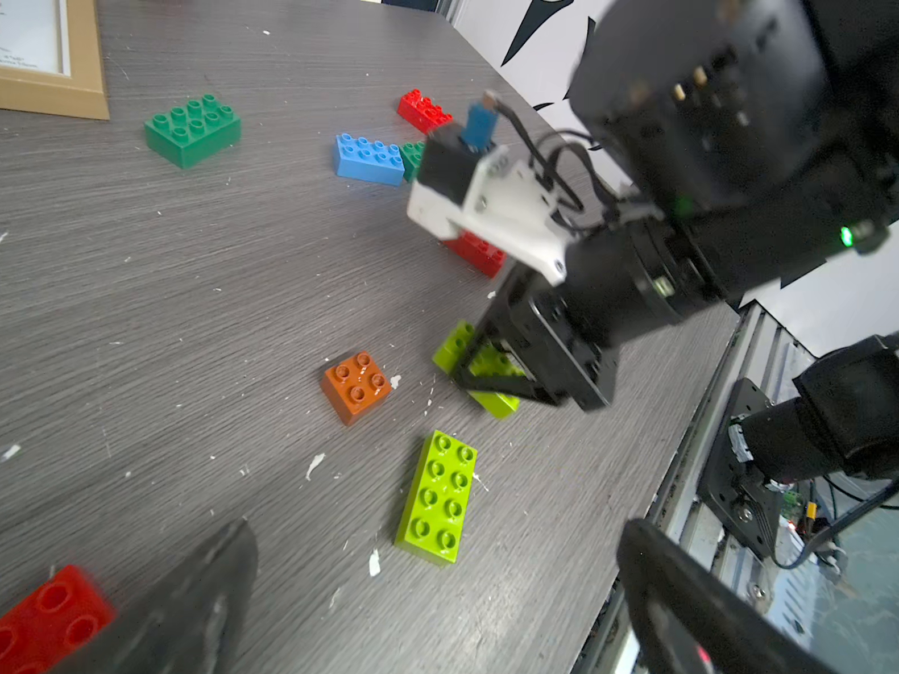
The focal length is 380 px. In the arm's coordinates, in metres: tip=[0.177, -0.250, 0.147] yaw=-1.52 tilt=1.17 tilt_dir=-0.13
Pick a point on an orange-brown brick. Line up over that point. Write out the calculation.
Orange-brown brick: pixel (353, 382)
Spot straight below the gripper: (326, 596)
Error right in the picture ≈ -0.004 m
Error up in the picture ≈ 0.104 m
Picture right, in the arm's axes = (cos(yaw), sin(yaw)) = (cos(-1.52), sin(-1.52)) = (0.051, -0.999)
Picture up, in the arm's axes = (-sin(yaw), cos(yaw)) = (0.999, 0.051)
Move = error right × picture right + error up × picture up = -0.004 × (0.051, -0.999) + 0.104 × (0.999, 0.051) = (0.104, 0.009) m
Target = tip + move = (0.177, -0.250) + (0.104, 0.009) = (0.281, -0.241) m
Length of the move = √(0.104² + 0.009²) = 0.104 m
Lined up already (within 0.02 m)? 0.104 ≥ 0.02, so no
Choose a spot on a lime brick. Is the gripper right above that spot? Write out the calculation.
Lime brick: pixel (429, 531)
Spot straight below the gripper: (326, 596)
Error right in the picture ≈ 0.047 m
Error up in the picture ≈ 0.028 m
Picture right, in the arm's axes = (cos(yaw), sin(yaw)) = (cos(-1.52), sin(-1.52)) = (0.051, -0.999)
Picture up, in the arm's axes = (-sin(yaw), cos(yaw)) = (0.999, 0.051)
Move = error right × picture right + error up × picture up = 0.047 × (0.051, -0.999) + 0.028 × (0.999, 0.051) = (0.030, -0.046) m
Target = tip + move = (0.177, -0.250) + (0.030, -0.046) = (0.207, -0.296) m
Length of the move = √(0.030² + (-0.046)²) = 0.055 m
Lined up (within 0.02 m)? 0.055 ≥ 0.02, so no
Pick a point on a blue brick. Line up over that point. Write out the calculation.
Blue brick: pixel (365, 159)
Spot straight below the gripper: (326, 596)
Error right in the picture ≈ -0.022 m, ignoring height (the point only appears right of the landing spot because of the viewpoint)
Error up in the picture ≈ 0.321 m
Picture right, in the arm's axes = (cos(yaw), sin(yaw)) = (cos(-1.52), sin(-1.52)) = (0.051, -0.999)
Picture up, in the arm's axes = (-sin(yaw), cos(yaw)) = (0.999, 0.051)
Move = error right × picture right + error up × picture up = -0.022 × (0.051, -0.999) + 0.321 × (0.999, 0.051) = (0.320, 0.038) m
Target = tip + move = (0.177, -0.250) + (0.320, 0.038) = (0.497, -0.212) m
Length of the move = √(0.320² + 0.038²) = 0.322 m
Lined up already (within 0.02 m)? 0.322 ≥ 0.02, so no
